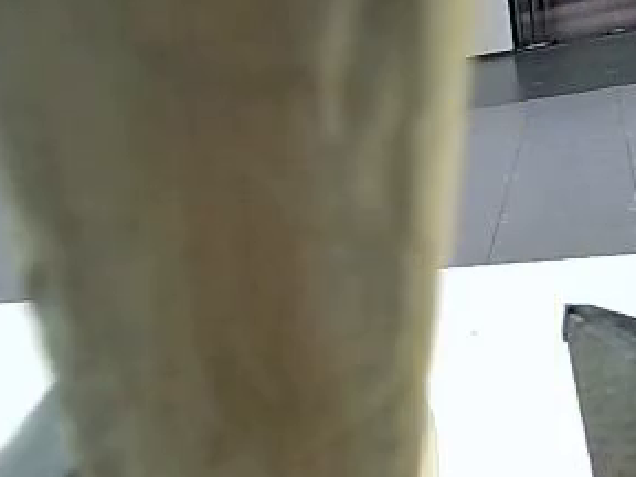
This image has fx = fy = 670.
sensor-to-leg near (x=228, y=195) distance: 4.7 centimeters
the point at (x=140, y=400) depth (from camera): 5.3 centimeters
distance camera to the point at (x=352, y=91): 4.7 centimeters
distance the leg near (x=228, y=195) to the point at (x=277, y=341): 1.2 centimeters
